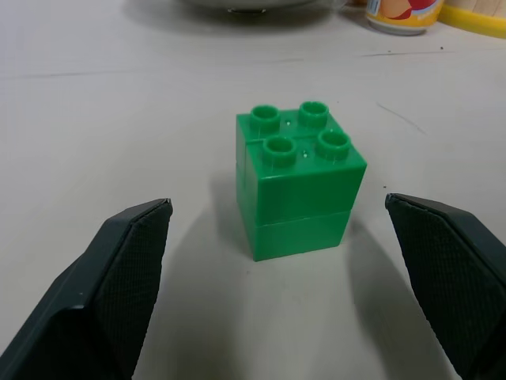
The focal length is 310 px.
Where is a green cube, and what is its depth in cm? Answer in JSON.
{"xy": [300, 179], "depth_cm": 8.7}
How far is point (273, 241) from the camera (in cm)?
10.2
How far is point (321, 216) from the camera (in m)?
0.098
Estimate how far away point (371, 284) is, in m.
0.103
